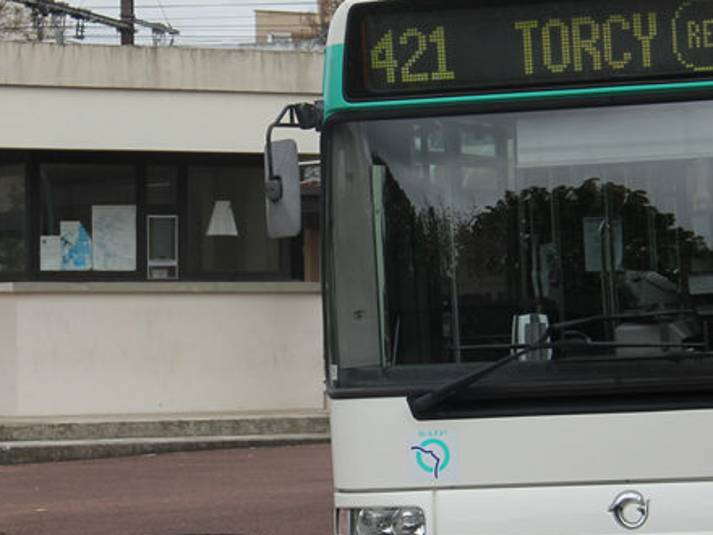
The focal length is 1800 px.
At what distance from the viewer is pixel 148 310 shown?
65.6 ft

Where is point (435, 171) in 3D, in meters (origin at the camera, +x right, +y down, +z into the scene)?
(0.33, -0.40, 7.53)

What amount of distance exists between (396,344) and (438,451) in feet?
1.55

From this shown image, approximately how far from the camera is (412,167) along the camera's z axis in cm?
756

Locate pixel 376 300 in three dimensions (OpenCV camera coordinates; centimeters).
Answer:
(8, 14, 747)

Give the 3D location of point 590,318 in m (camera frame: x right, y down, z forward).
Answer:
(0.94, 0.21, 7.27)

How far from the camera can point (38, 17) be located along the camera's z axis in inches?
1166

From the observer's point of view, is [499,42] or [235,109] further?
[235,109]

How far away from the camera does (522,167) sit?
746cm

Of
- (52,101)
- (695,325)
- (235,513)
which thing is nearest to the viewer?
(695,325)

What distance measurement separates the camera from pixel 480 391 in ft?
24.0

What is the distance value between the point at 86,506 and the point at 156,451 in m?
4.31

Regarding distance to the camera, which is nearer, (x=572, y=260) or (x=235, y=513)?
(x=572, y=260)

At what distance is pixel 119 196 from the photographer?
20110mm

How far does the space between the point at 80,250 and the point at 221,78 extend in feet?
8.10

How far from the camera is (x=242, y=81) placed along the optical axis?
65.3 feet

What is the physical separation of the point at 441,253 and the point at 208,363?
13071 millimetres

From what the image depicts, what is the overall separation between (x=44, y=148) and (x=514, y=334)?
12738 mm

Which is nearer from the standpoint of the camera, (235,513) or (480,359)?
(480,359)

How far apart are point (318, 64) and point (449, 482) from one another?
44.4 ft

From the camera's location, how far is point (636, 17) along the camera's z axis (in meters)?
7.57

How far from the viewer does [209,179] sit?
2039cm

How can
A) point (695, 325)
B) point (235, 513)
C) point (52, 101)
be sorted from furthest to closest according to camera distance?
point (52, 101)
point (235, 513)
point (695, 325)
